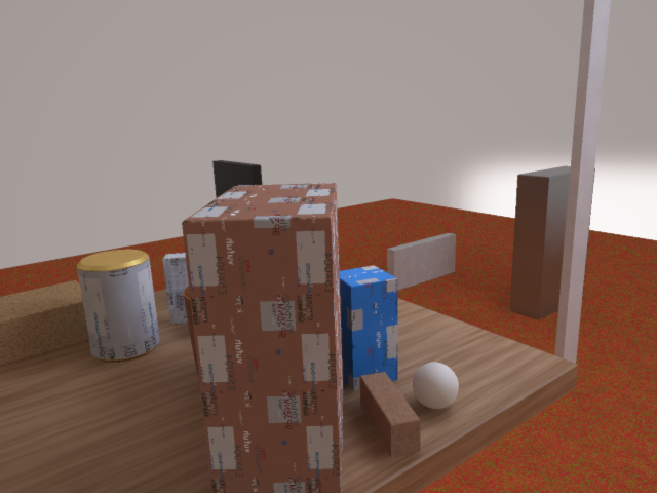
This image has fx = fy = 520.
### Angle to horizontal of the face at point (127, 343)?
Around 90°.

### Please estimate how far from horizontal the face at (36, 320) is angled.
Around 90°.

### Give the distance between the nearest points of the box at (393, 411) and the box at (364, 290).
Around 0.02 m.

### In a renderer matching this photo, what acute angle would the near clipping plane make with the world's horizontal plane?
Around 75°.

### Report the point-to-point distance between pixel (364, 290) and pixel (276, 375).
Around 0.16 m.

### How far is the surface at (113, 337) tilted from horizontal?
Around 90°.

